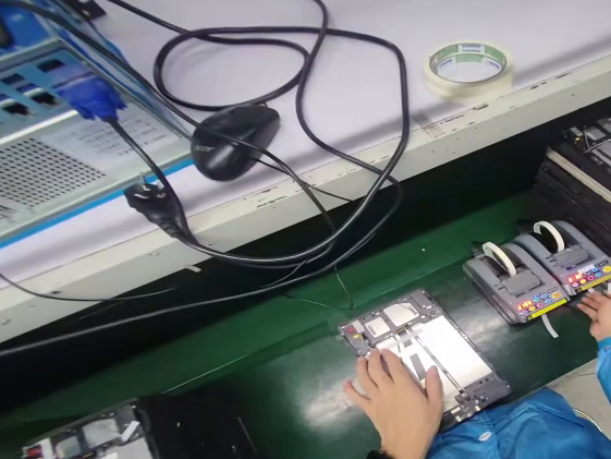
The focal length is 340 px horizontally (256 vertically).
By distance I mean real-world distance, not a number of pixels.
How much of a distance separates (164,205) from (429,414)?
40.2cm

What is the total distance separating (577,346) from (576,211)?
1.189 feet

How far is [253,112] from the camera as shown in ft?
1.39

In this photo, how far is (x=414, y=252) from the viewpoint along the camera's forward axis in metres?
0.77

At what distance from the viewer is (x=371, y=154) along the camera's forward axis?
0.37 metres

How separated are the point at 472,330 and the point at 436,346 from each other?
0.23m

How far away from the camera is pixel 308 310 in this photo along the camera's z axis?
2.570 ft

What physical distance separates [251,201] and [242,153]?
0.06 meters

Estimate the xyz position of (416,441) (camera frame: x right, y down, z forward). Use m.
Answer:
(0.107, 0.320, 0.338)

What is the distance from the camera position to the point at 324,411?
66.7cm

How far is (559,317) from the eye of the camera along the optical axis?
21.43 inches

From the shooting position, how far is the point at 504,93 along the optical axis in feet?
1.16

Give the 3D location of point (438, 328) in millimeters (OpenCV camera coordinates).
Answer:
(176, 186, 457)

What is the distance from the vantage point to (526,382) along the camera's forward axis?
1.644 feet

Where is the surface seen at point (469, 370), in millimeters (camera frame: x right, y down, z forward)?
(204, 255, 403)

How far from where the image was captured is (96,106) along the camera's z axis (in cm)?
36.4
